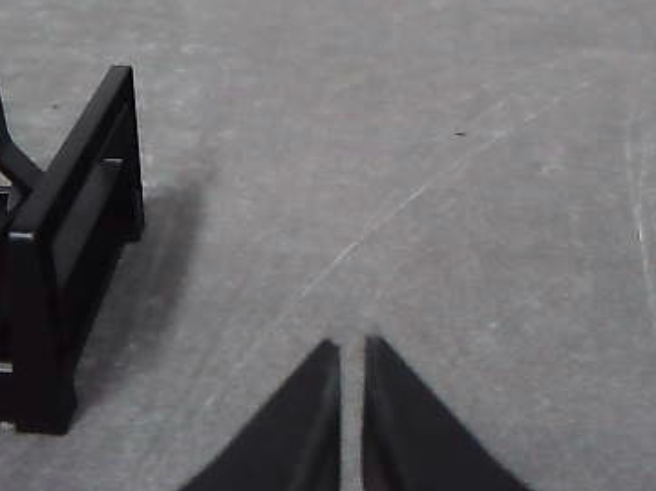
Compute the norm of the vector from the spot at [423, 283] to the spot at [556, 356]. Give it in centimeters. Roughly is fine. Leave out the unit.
6
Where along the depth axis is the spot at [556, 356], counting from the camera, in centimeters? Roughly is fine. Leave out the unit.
32
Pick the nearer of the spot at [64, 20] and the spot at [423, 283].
spot at [423, 283]
